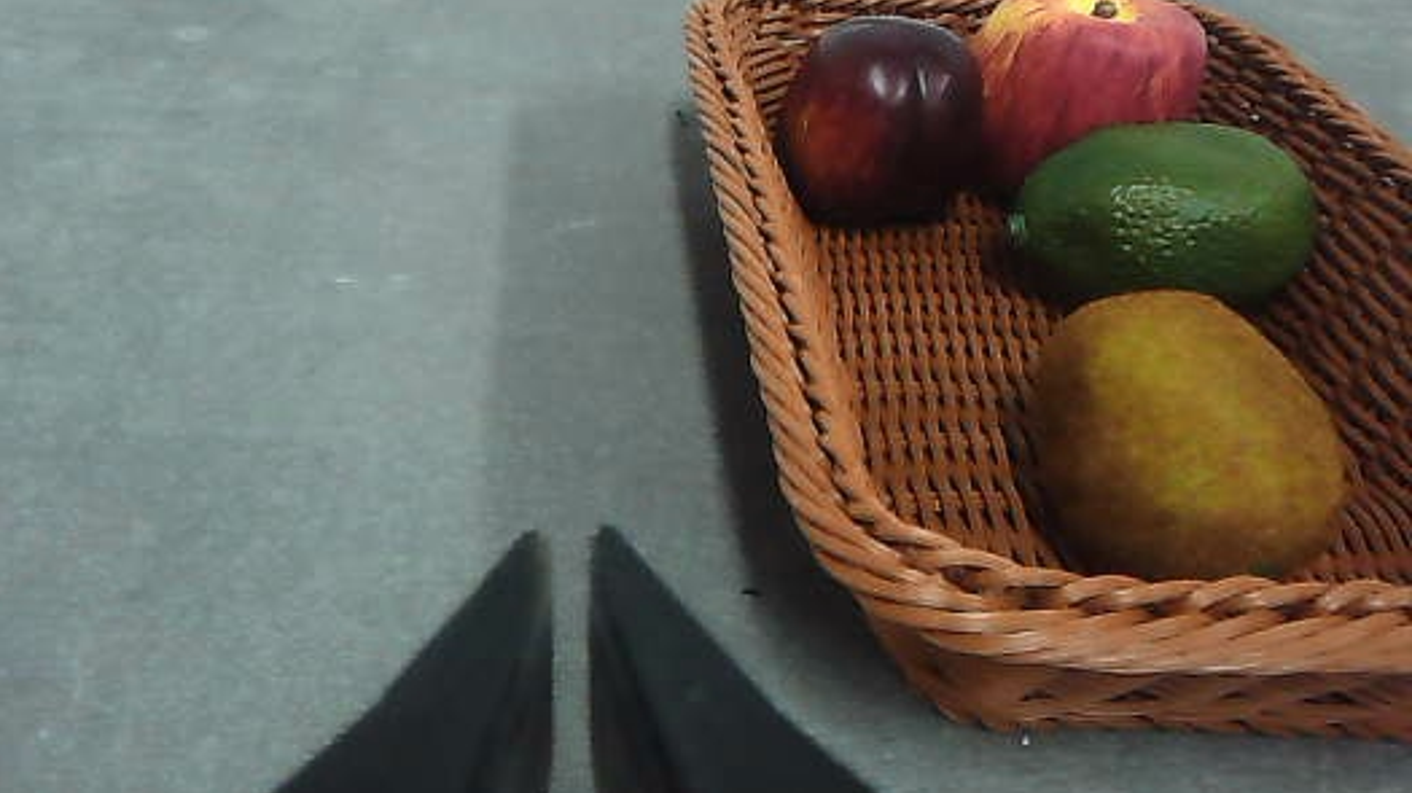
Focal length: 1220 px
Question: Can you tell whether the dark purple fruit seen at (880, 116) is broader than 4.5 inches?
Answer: No

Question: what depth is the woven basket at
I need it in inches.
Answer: 8.0 inches

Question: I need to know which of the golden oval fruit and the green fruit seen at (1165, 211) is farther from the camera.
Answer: The green fruit

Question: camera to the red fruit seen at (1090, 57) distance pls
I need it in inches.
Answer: 14.4 inches

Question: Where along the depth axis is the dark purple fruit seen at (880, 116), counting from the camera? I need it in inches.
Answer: 14.4 inches

